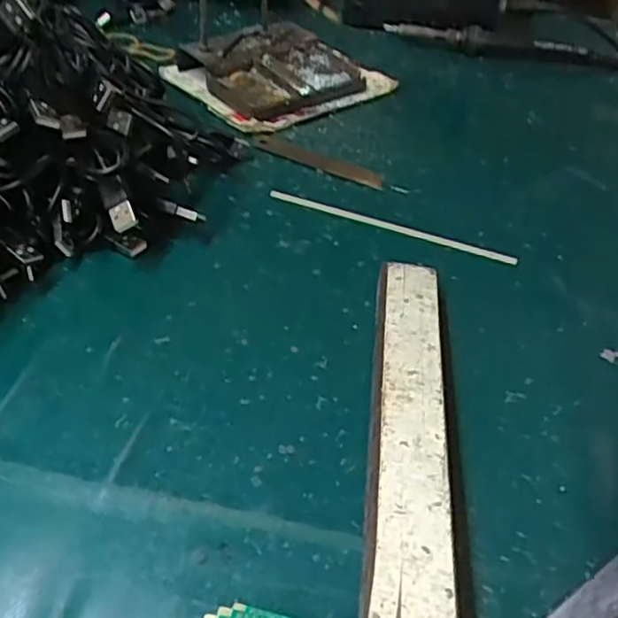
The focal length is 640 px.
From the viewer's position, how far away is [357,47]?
0.605 meters

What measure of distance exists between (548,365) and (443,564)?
0.142m

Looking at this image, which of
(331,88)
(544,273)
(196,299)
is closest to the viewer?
(196,299)

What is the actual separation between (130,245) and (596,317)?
0.250 metres

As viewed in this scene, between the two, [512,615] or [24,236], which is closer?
[512,615]

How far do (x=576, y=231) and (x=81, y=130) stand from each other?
0.966 ft

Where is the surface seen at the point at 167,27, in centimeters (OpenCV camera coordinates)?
(-13.4, -26.7, 60.6)

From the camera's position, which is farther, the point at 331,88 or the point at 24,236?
the point at 331,88

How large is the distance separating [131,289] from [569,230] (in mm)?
266

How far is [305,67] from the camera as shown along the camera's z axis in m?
0.515

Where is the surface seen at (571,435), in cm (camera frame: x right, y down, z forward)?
(11.4, 5.5, 27.8)

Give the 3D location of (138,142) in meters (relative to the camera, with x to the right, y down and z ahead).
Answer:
(-0.098, -0.096, 0.366)

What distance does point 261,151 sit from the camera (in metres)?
0.430

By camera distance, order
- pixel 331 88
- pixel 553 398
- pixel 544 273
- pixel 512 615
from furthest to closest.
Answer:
pixel 331 88 > pixel 544 273 > pixel 553 398 > pixel 512 615

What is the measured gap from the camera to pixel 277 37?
516 millimetres

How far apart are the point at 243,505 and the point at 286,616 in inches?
1.75

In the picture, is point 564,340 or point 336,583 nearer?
point 336,583

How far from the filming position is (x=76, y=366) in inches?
11.11

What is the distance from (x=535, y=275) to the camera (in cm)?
36.2

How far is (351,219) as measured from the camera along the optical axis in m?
0.385

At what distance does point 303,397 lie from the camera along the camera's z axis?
28.0 centimetres

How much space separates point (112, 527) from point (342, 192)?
0.250m

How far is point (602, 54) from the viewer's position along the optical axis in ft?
1.949
